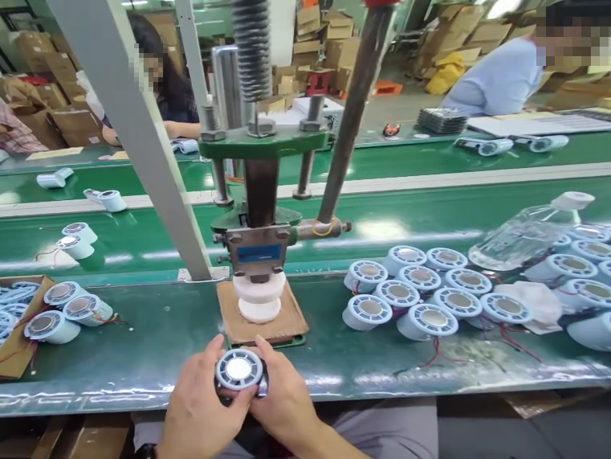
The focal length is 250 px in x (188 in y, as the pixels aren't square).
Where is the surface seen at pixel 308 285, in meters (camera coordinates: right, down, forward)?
(0.004, 0.137, 0.470)

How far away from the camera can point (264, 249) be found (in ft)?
0.74

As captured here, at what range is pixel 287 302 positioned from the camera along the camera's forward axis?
0.39 m

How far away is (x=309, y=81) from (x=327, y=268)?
488.1 cm

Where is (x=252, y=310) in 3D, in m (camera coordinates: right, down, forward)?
(-0.075, 0.157, 0.349)

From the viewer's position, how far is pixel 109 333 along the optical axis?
0.33 meters

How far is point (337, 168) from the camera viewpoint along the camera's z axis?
0.22 metres

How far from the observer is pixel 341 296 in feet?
1.52

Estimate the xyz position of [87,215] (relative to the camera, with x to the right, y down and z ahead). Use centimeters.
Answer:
(-63.3, -6.4, 62.1)

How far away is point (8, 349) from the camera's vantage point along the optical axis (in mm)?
233

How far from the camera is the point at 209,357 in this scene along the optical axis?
0.791 feet

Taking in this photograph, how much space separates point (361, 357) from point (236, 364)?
0.619 feet

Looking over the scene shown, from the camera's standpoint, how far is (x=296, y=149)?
15.4 centimetres

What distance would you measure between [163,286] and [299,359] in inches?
11.47

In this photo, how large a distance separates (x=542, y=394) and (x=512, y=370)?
49.7 centimetres

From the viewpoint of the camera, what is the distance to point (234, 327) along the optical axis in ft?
1.13
